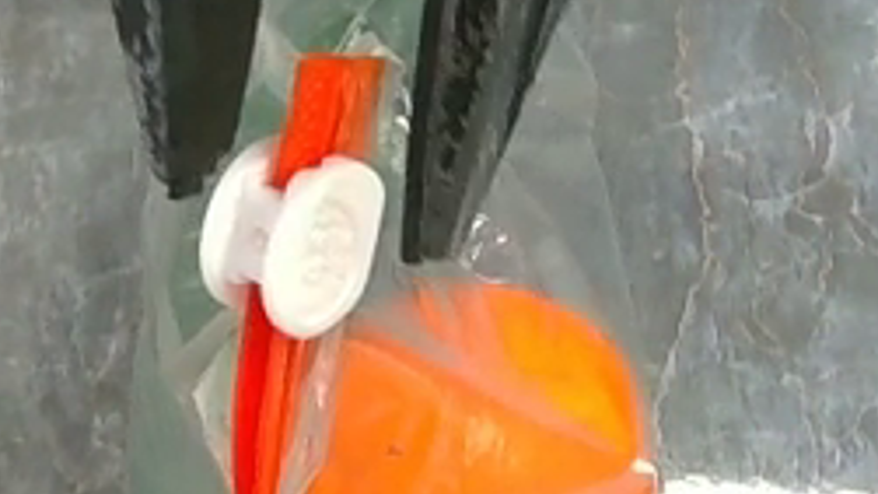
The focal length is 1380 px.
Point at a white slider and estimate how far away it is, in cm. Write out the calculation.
Position in the image: (302, 239)
Opposite edges: (270, 321), (303, 174)
Size in pixels = sqrt((303 - 270)^2 + (321 - 174)^2) = 151 px
True size ≈ 1.3 cm
Distance from the camera = focal length * true size / size in pixels = 1380 * 1.3 / 151 = 11.9 cm
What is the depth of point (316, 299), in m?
0.119
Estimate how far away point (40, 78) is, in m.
0.494
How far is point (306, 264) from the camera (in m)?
0.118
